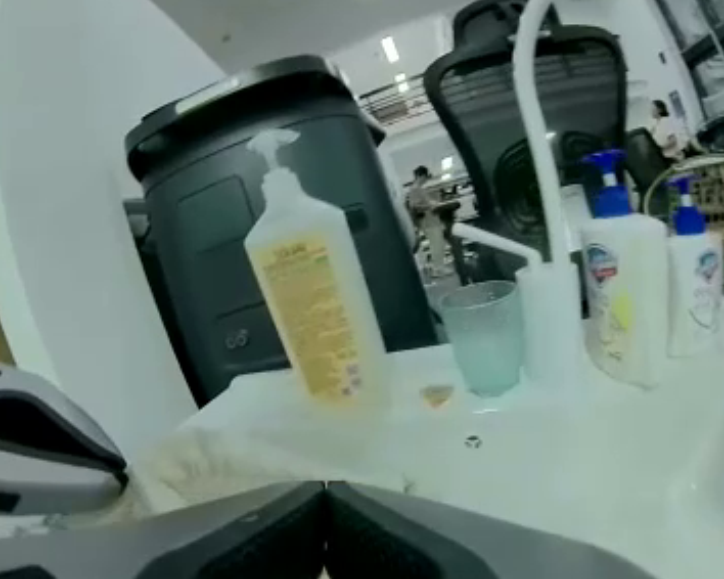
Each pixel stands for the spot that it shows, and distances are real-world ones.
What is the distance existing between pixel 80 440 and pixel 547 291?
36.0 cm

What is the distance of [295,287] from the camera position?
0.29 m

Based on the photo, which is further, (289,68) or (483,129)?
(483,129)

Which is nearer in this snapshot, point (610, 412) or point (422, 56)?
point (610, 412)

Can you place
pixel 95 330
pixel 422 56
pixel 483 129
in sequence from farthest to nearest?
1. pixel 422 56
2. pixel 483 129
3. pixel 95 330

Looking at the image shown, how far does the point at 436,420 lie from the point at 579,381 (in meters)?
0.14

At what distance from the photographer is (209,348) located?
0.60 metres

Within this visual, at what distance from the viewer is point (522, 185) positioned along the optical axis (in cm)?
73.7

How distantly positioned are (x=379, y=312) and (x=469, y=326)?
0.31 m

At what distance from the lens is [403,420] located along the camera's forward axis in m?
0.30

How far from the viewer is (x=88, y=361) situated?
38.4 cm

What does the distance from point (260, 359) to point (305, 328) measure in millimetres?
346

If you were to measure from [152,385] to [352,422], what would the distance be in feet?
1.42

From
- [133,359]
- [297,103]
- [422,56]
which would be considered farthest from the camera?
[422,56]

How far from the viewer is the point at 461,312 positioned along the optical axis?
0.29 m

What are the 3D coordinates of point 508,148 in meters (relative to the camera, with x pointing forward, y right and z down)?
(0.710, 0.359, -0.350)

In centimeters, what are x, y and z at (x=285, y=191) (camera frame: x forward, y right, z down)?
(28.9, -7.2, -9.6)

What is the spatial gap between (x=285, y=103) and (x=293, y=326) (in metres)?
0.47

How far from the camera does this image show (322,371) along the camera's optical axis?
305 mm

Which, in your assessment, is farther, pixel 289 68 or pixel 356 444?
pixel 289 68

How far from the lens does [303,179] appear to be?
565 mm

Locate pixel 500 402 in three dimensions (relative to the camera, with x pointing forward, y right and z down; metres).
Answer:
(0.280, 0.138, 0.107)

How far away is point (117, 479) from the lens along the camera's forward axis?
0.385ft
